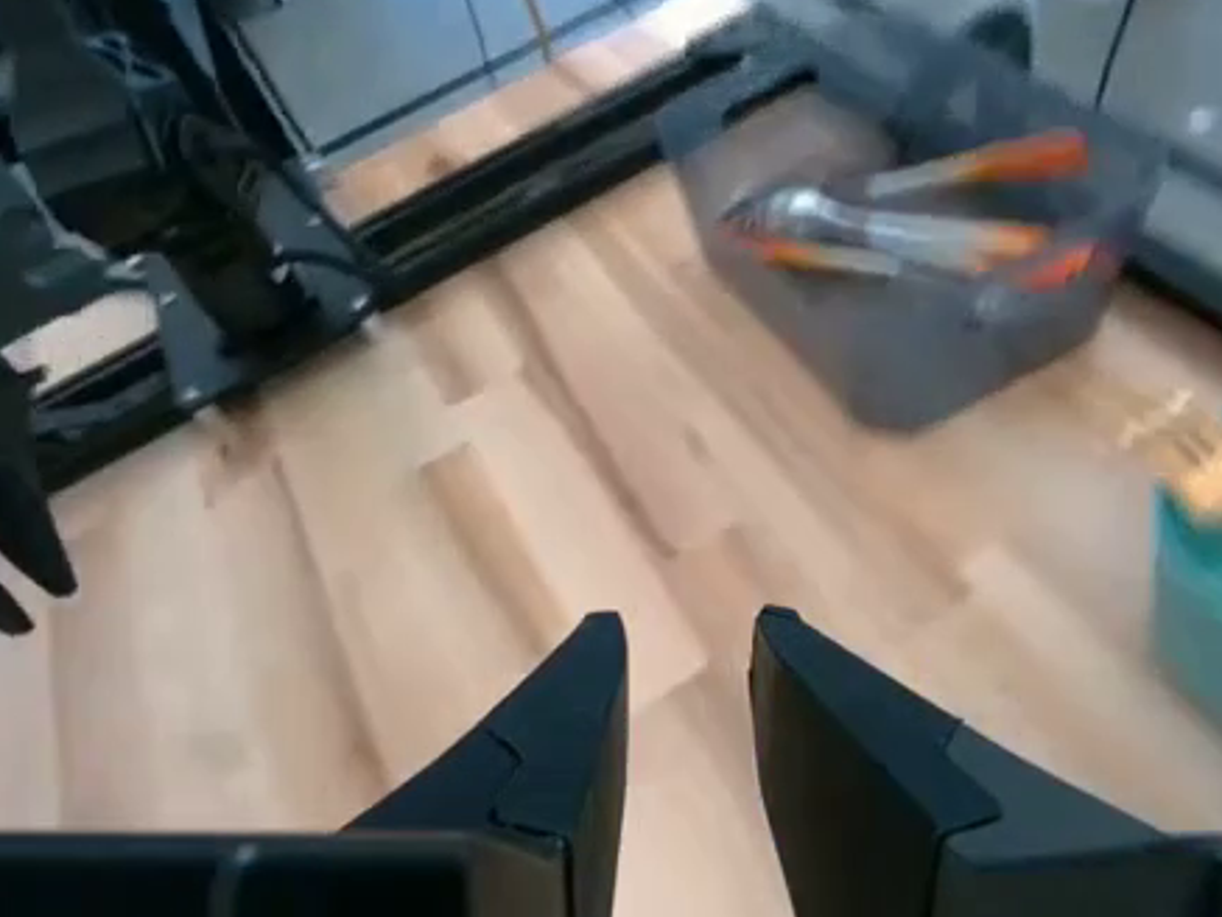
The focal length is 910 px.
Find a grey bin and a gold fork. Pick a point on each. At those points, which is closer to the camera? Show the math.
Grey bin: pixel (871, 96), depth ≈ 49.3 cm
Gold fork: pixel (1198, 451), depth ≈ 26.3 cm
Depths: 26.3 < 49.3
Closer to the camera: gold fork
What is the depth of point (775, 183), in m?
0.487
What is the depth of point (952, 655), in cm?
32.8
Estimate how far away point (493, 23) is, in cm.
266.9
